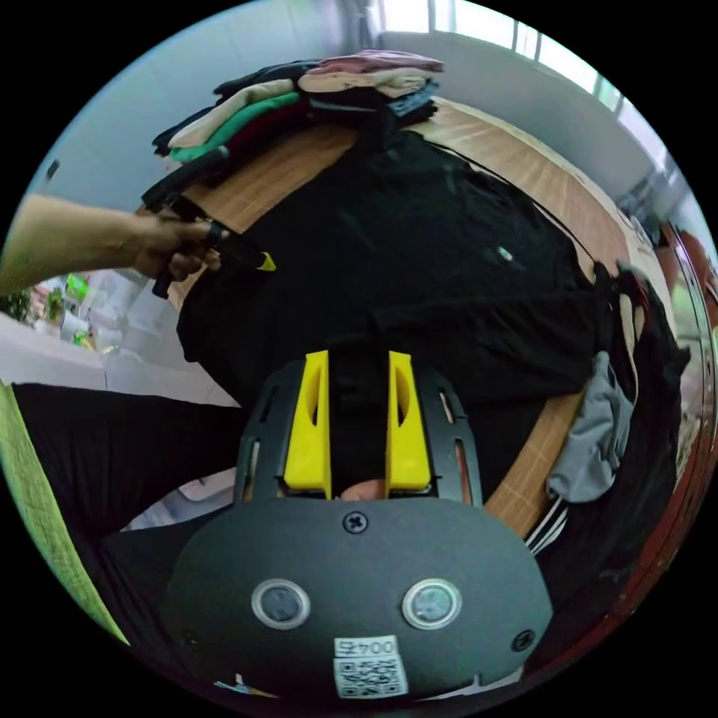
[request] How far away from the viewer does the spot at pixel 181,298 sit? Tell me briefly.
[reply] The camera is separated from the spot at pixel 181,298 by 27.6 cm.
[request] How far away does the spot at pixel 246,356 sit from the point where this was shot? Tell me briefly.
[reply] Measured from the camera, the spot at pixel 246,356 is 23.8 cm away.
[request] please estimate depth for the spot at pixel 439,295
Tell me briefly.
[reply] Looking through the camera, the spot at pixel 439,295 is about 23.5 cm away.
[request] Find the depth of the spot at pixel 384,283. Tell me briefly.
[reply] Measured from the camera, the spot at pixel 384,283 is 24.2 cm away.
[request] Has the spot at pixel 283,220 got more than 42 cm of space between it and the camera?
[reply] no
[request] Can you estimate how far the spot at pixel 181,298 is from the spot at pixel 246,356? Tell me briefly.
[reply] distance from the spot at pixel 246,356 to the spot at pixel 181,298 is roughly 20.4 cm
